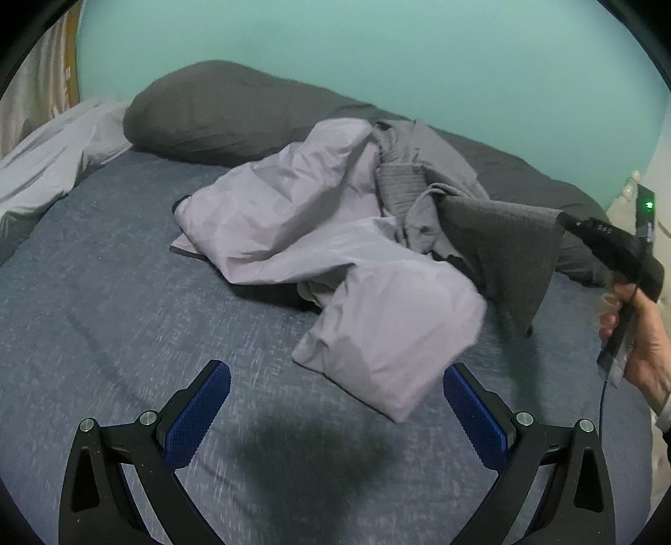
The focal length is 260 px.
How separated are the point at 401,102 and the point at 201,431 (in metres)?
0.86

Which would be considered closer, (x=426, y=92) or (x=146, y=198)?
(x=146, y=198)

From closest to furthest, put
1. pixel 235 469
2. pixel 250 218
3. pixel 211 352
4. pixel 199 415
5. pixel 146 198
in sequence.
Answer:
pixel 199 415 → pixel 235 469 → pixel 211 352 → pixel 250 218 → pixel 146 198

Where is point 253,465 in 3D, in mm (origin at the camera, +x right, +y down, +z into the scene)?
(-85, 186, 209)

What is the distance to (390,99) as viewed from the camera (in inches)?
24.47

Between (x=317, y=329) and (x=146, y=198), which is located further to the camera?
(x=146, y=198)

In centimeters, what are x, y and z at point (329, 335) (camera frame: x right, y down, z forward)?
(-0.7, 4.9, 25.2)

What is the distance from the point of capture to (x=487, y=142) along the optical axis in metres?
0.66

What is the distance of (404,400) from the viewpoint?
247 mm

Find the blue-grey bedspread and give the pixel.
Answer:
[105, 319]

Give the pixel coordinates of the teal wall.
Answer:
(377,54)

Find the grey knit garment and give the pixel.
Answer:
(495, 235)

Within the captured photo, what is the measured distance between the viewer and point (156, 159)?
19.93 inches

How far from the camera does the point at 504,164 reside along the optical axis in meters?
0.58

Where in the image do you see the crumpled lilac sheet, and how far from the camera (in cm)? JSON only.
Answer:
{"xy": [336, 251], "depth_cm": 28.6}

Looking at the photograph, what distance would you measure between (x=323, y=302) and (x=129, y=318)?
0.27 meters

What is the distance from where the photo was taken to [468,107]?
0.59 metres

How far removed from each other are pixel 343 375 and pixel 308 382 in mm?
49

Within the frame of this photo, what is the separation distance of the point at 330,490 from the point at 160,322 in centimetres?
28.9

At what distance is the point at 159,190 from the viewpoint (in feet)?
1.43

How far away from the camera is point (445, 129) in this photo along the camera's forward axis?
65.8cm
